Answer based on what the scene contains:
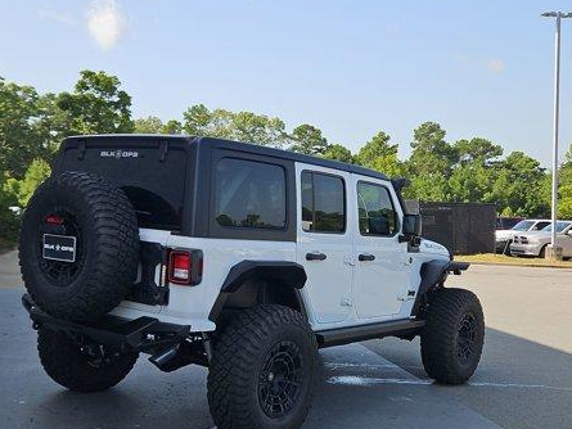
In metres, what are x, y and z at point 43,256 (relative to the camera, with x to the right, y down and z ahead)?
(-1.66, 0.28, 4.33)

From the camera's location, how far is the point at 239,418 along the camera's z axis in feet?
13.4

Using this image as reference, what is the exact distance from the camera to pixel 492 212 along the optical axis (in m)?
26.1

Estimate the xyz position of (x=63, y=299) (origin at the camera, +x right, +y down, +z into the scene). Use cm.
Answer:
(-143, 55, 407)

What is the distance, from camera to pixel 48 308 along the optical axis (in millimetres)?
4158

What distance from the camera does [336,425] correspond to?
4951 mm

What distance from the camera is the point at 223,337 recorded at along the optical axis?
14.0 feet

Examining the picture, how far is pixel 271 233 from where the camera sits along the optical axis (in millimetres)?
4693

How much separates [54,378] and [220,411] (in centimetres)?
184

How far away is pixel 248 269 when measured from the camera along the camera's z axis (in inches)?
171

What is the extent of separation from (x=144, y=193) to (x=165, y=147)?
350mm

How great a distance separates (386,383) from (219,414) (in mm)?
2665

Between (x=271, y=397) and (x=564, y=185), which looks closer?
(x=271, y=397)

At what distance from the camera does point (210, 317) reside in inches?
165

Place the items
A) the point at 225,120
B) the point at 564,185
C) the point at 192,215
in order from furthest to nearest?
the point at 225,120 > the point at 564,185 > the point at 192,215

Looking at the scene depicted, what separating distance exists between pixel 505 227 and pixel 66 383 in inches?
1237

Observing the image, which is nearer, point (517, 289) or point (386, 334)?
point (386, 334)

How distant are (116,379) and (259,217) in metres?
2.02

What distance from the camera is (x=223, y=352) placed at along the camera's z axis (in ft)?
13.7

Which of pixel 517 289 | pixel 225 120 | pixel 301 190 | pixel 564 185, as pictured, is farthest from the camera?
pixel 225 120

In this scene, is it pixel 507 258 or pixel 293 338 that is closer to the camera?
pixel 293 338

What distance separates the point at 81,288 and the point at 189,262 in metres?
0.69

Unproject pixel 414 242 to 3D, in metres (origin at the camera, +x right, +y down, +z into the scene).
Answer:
(1.20, 0.26, 6.19)
